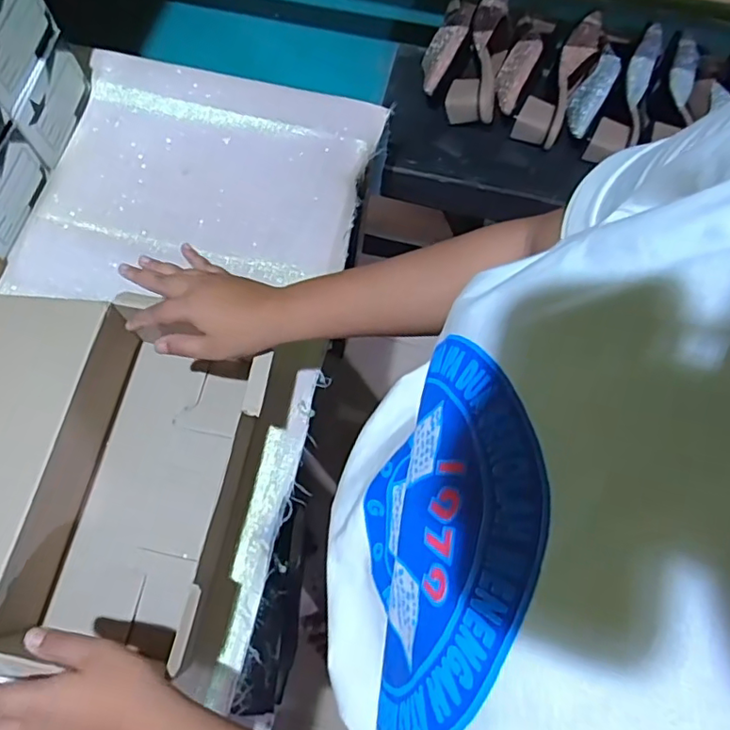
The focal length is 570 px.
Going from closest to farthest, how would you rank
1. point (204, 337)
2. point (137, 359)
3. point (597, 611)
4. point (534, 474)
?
point (597, 611)
point (534, 474)
point (204, 337)
point (137, 359)

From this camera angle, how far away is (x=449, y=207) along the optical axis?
2.759ft

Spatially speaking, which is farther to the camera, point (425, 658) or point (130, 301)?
point (130, 301)

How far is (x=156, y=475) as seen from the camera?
1.747ft

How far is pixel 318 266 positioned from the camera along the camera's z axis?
62.9 cm

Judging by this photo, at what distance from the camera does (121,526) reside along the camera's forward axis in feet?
1.672

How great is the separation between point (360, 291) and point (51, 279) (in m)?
0.364

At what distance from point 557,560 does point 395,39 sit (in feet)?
3.116

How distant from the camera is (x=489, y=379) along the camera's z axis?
0.238m

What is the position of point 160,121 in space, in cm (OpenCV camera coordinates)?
(-24.2, -28.9, 63.7)

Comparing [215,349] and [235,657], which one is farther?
[235,657]

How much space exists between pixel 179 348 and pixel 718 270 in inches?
14.99

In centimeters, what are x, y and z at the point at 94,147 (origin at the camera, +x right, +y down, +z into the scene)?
(-32.0, -25.8, 63.3)

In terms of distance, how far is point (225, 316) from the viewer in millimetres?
444

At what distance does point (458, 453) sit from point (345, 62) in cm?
89.5

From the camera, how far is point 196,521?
0.528 meters

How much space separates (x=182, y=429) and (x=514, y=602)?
421mm

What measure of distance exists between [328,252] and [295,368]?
0.146 m

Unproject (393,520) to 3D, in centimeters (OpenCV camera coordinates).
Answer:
(1.5, 8.6, 32.5)

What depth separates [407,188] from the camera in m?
0.828

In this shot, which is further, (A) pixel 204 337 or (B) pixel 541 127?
(B) pixel 541 127

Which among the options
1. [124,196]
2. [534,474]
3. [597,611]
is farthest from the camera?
[124,196]

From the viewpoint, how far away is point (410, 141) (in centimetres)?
85.6
